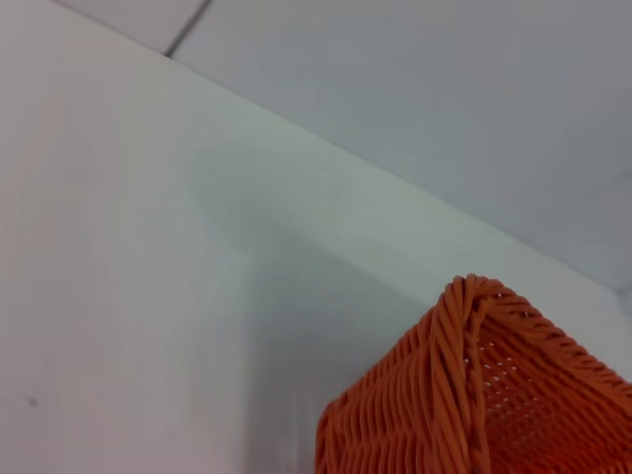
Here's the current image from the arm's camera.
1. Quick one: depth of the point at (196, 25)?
375 millimetres
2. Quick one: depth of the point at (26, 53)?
304 millimetres
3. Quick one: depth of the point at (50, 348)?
237 millimetres
